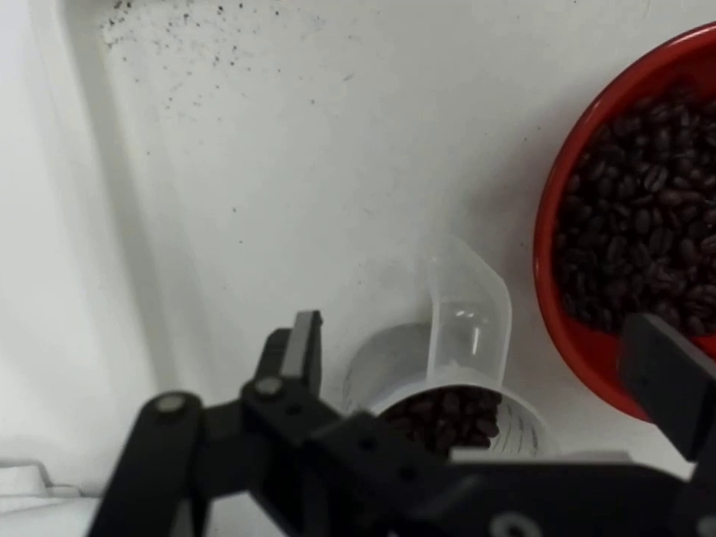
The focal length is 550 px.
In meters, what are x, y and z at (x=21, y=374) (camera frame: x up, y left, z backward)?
(-0.053, 0.167, -0.274)

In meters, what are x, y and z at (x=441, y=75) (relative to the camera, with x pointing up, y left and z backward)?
(0.087, -0.038, -0.246)

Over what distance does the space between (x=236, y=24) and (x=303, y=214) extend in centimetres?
8.7

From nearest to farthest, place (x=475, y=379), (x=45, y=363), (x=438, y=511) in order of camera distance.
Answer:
(x=438, y=511), (x=475, y=379), (x=45, y=363)

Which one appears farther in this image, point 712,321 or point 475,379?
point 712,321

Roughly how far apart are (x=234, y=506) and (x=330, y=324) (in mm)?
114

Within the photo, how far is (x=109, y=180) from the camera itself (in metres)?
0.245

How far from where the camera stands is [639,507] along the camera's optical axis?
0.285 feet

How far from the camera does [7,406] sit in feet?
0.911

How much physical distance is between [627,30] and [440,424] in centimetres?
19.4

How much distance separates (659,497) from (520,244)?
186mm

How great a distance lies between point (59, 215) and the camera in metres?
0.256

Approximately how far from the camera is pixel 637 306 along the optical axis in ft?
0.802

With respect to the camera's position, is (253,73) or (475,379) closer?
(475,379)

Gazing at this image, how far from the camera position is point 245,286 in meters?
0.266

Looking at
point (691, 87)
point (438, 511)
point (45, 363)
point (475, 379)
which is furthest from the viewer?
point (45, 363)

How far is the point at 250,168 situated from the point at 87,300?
0.102 meters

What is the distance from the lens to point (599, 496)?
0.089 metres

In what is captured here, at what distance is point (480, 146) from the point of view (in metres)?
0.254

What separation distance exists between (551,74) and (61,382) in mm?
279

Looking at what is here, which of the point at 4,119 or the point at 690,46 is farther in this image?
the point at 4,119

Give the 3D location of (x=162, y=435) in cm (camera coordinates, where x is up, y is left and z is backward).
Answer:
(-3.0, 3.6, -10.0)

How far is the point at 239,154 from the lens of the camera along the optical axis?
0.252 m
